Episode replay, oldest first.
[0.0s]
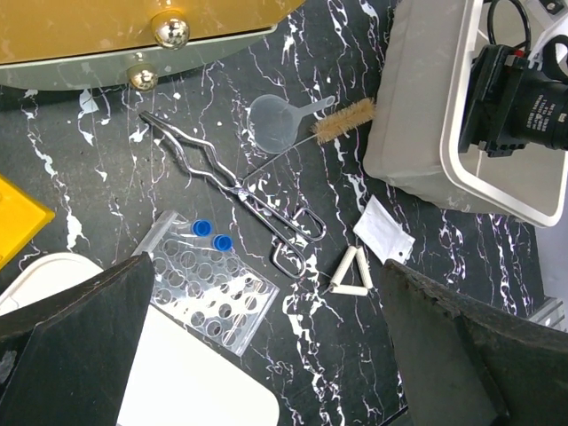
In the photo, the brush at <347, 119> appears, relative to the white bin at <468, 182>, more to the left.
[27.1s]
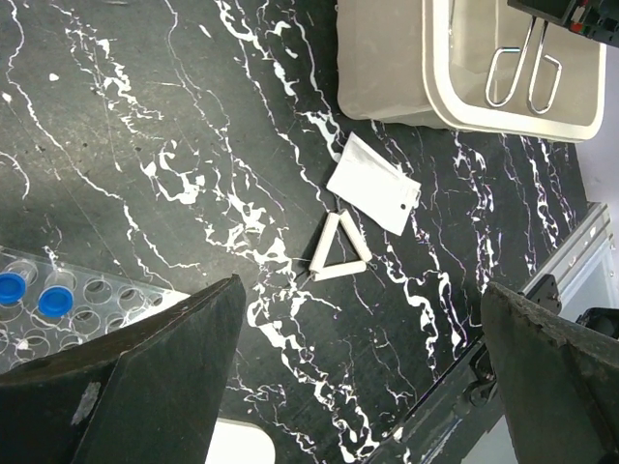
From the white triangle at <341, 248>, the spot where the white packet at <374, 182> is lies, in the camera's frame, 3 cm to the right, 6 cm up and 1 cm forward.
